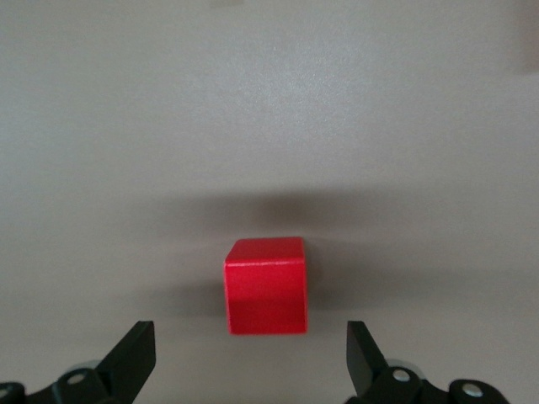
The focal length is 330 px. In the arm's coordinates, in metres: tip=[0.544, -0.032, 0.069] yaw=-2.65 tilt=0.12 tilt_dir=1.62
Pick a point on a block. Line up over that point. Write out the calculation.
Block: at (265, 287)
Going straight down, the gripper lands at: (257, 297)
Gap right in the picture ≈ 0.005 m
Gap up in the picture ≈ 0.007 m
Picture right, in the arm's axes = (cos(yaw), sin(yaw)) = (cos(-2.65), sin(-2.65)) = (-0.882, -0.472)
Picture up, in the arm's axes = (-sin(yaw), cos(yaw)) = (0.472, -0.882)
Move = gap right × picture right + gap up × picture up = 0.005 × (-0.882, -0.472) + 0.007 × (0.472, -0.882) = (-0.001, -0.009) m
Goal = tip + move = (0.544, -0.032) + (-0.001, -0.009) = (0.543, -0.041) m
Length of the move = √((-0.001)² + (-0.009)²) = 0.009 m
Already lined up (within 0.02 m)? 0.009 < 0.02, so yes
